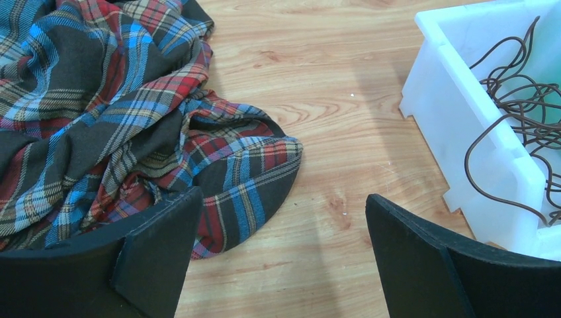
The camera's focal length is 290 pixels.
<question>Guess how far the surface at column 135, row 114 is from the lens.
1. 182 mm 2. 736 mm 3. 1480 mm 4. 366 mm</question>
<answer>1. 182 mm</answer>
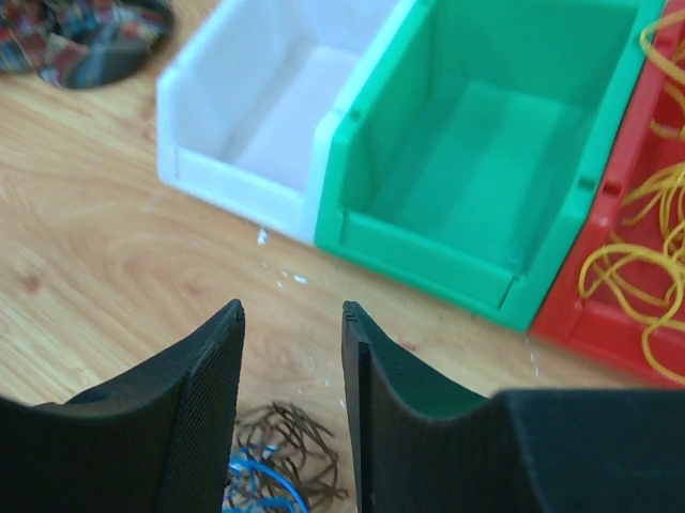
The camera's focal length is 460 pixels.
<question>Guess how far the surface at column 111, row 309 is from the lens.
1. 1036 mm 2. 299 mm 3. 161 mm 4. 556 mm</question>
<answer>2. 299 mm</answer>
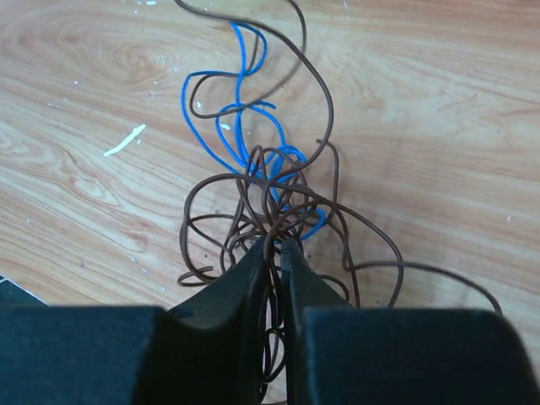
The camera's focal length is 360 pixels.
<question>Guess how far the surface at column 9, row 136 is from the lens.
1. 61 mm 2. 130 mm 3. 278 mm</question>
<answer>3. 278 mm</answer>
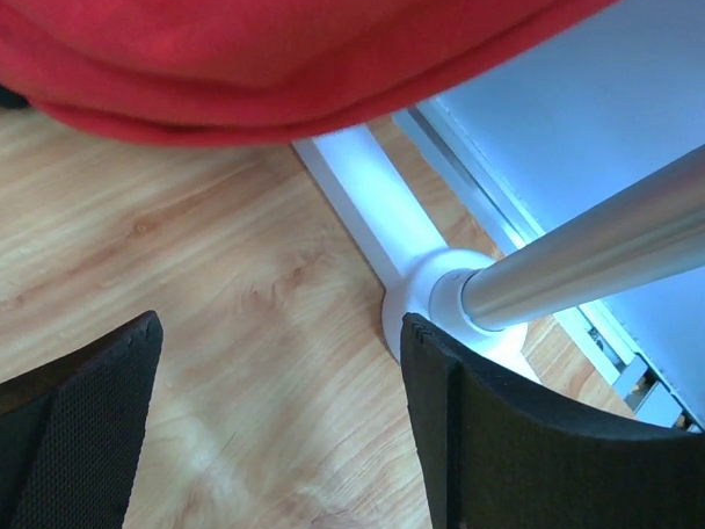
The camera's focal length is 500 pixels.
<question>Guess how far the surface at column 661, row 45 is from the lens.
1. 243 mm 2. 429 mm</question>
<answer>1. 243 mm</answer>
